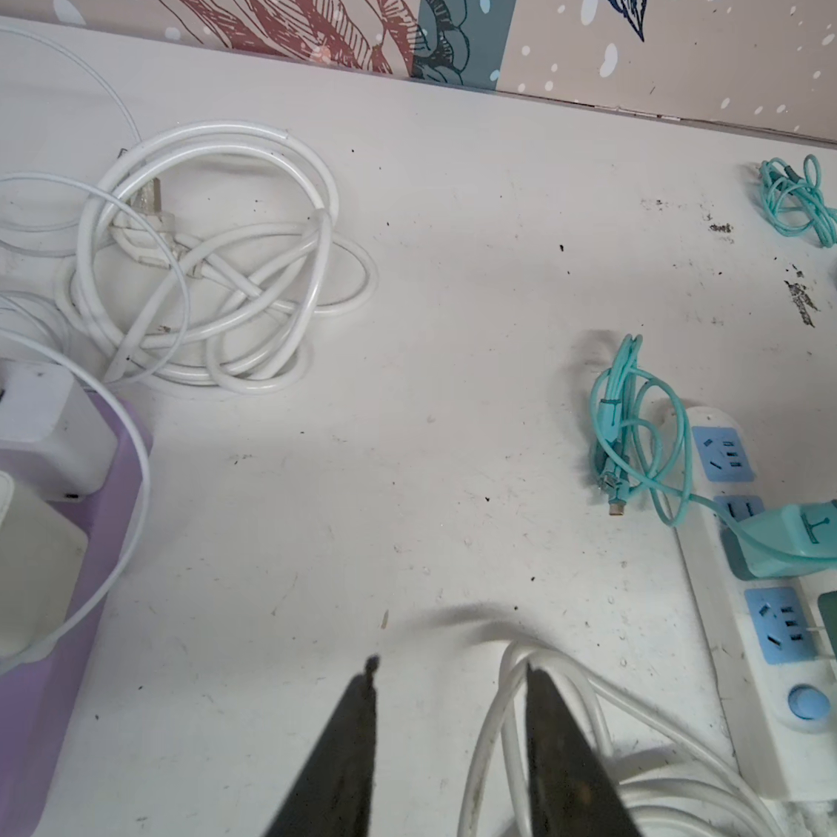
Question: The white power strip at <798, 756>: nearer than 4.4 inches to the end effector's fingertips?
Answer: Nope.

